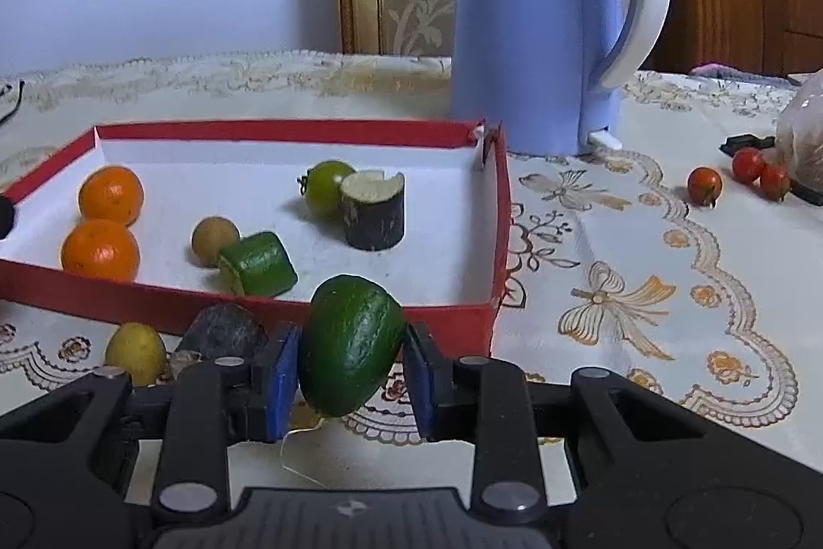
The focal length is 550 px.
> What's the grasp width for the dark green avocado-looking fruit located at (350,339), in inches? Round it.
1 inch
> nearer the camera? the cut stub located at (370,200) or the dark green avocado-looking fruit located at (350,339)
It looks like the dark green avocado-looking fruit is nearer.
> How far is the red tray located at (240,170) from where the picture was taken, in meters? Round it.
I'd say 0.39 meters.
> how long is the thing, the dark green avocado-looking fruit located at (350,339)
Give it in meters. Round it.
Roughly 0.04 meters at its longest.
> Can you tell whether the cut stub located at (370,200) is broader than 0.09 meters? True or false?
false
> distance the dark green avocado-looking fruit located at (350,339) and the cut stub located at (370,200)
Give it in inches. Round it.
Just about 6 inches.
